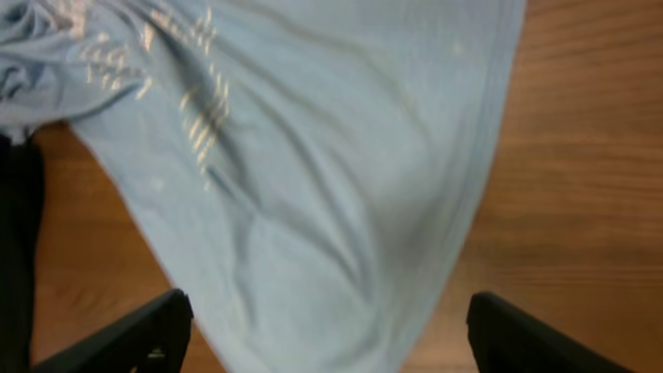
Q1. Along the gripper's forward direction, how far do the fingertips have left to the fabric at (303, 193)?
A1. The fabric at (303, 193): 19.0 cm.

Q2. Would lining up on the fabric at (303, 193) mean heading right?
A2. No.

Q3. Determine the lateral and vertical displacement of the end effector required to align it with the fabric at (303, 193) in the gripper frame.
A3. Shift 2.3 cm left and 5.6 cm down.

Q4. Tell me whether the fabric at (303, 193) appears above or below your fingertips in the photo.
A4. The fabric at (303, 193) appears above the fingertips in the photo.

